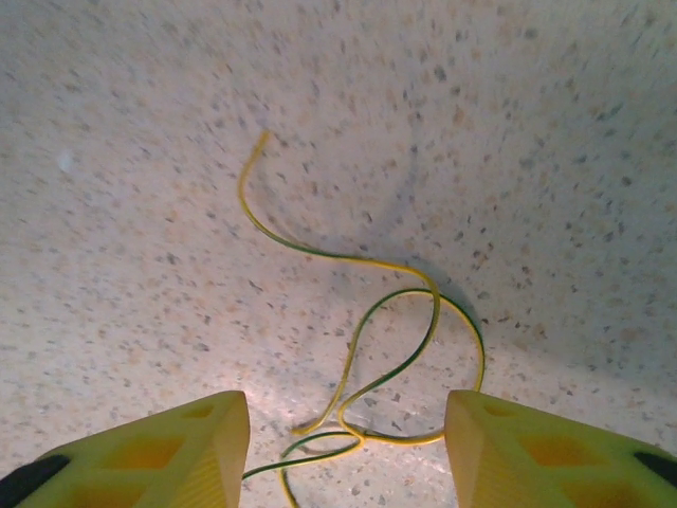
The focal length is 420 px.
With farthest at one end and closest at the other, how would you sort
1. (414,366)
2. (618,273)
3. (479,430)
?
(414,366)
(618,273)
(479,430)

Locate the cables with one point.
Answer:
(366, 348)

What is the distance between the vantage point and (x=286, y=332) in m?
0.155

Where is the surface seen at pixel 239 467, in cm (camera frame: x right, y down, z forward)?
(-2.2, 4.5, 8.8)

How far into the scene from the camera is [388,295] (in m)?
0.135

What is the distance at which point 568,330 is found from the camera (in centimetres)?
12.5

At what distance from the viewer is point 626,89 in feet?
0.386

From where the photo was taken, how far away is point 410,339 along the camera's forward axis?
14.1 centimetres

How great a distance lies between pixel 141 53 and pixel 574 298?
18.7cm

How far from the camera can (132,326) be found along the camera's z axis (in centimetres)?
17.7

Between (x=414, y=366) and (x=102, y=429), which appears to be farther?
(x=102, y=429)

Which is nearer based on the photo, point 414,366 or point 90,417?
point 414,366

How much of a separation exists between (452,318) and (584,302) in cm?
3.9

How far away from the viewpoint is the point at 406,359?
0.141 metres

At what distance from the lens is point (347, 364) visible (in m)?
0.142

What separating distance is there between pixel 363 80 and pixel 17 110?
0.551 ft

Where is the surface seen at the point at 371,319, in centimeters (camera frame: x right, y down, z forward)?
(1.1, 2.1, 14.4)

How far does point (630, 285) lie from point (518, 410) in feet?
0.225
